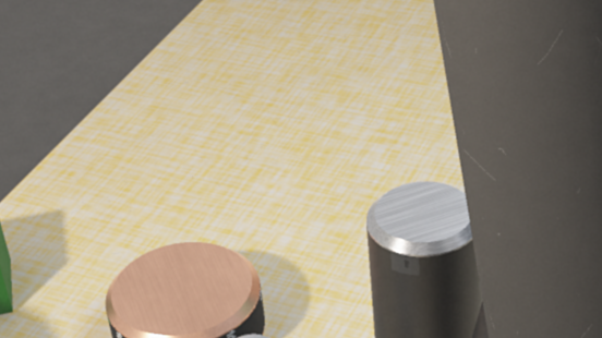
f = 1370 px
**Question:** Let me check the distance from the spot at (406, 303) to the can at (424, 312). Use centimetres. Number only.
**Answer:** 0.9

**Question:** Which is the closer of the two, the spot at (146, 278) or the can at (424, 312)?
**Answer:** can at (424, 312)

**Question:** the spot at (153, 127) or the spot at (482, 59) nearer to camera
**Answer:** spot at (482, 59)

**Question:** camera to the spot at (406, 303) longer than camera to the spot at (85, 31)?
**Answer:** No

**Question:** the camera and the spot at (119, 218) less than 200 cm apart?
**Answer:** Yes

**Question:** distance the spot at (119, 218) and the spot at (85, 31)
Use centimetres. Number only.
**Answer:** 200.1

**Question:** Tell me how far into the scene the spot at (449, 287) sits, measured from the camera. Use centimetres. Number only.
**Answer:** 61.8

